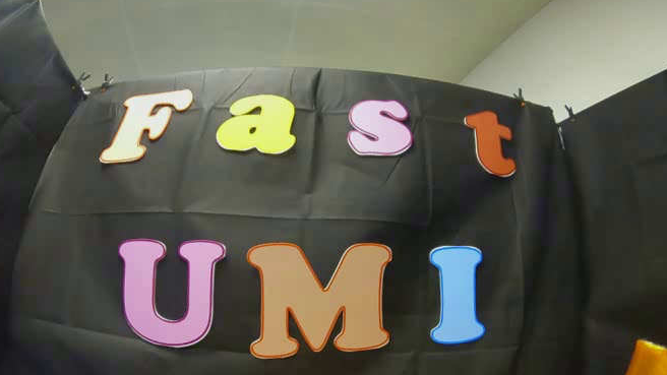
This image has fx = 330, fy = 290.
<question>What is the true 3D distance from the point at 123,168 to the point at 482,305?
[1] 485.8 centimetres
[2] 107.3 centimetres
[3] 228.3 centimetres
[4] 50.4 centimetres</question>
<answer>2</answer>
<question>which is nearer, the point at 390,373 or the point at 545,152
[1] the point at 545,152
[2] the point at 390,373</question>
<answer>2</answer>
<question>So is the point at 438,246 further from the camera than 200 centimetres, would you say?
[1] Yes
[2] No</question>
<answer>2</answer>
